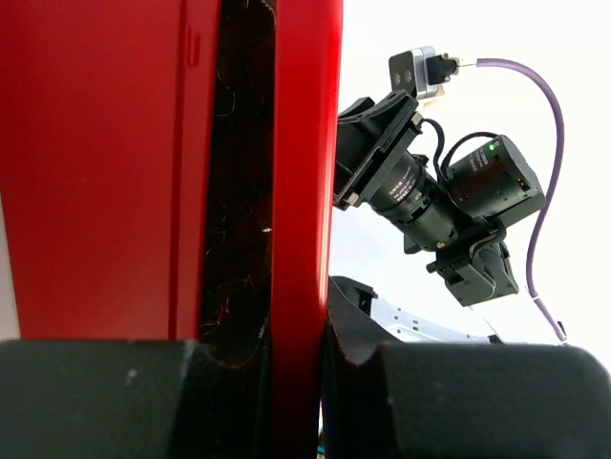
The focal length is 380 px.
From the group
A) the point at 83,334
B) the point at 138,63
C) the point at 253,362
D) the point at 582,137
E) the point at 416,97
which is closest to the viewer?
the point at 253,362

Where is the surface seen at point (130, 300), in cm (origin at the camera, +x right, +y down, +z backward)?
(-5.3, 2.1, -11.1)

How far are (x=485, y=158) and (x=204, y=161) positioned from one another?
10.60 inches

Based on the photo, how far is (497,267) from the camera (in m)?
0.355

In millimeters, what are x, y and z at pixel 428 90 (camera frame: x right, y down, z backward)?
(104, -120, -318)

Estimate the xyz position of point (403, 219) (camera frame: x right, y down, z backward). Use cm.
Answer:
(8.7, -1.1, -33.7)

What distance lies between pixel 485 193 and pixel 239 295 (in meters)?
0.254

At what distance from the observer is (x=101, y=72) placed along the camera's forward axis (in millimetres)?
95

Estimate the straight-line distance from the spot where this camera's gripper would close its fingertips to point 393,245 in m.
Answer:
0.649

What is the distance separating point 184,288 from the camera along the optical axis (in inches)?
4.18

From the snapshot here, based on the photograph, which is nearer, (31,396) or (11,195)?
(31,396)

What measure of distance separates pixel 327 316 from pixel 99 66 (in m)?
0.086

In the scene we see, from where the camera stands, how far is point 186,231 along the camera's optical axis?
10.2 cm

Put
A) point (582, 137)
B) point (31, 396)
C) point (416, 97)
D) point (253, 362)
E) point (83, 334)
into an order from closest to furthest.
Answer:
point (31, 396)
point (253, 362)
point (83, 334)
point (416, 97)
point (582, 137)

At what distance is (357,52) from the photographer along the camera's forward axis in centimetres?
67.8

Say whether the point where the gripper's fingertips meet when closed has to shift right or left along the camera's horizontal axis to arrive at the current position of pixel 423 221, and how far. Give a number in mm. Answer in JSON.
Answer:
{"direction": "right", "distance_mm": 108}

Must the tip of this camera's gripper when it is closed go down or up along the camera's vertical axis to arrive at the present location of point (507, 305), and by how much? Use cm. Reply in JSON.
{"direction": "down", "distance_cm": 6.4}

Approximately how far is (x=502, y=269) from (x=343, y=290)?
0.195 metres

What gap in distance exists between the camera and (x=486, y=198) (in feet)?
1.010

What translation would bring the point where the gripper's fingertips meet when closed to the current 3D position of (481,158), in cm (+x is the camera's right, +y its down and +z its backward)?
(14.6, -7.8, -15.4)

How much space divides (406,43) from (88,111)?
68.2 cm

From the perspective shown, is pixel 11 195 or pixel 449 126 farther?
pixel 449 126

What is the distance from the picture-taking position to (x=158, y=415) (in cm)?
3.1

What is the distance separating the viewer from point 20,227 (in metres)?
0.110

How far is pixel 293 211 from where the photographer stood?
80 mm

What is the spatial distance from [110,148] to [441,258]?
319 mm

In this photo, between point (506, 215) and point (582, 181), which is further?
point (582, 181)
